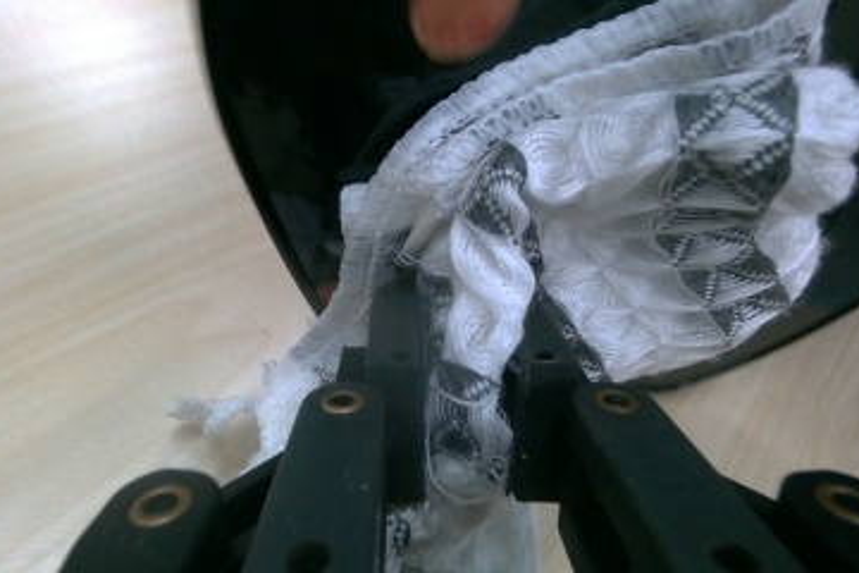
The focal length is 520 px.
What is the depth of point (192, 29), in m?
0.233
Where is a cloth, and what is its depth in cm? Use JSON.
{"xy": [614, 185], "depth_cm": 8.2}
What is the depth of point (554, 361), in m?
0.077
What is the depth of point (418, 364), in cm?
7.5
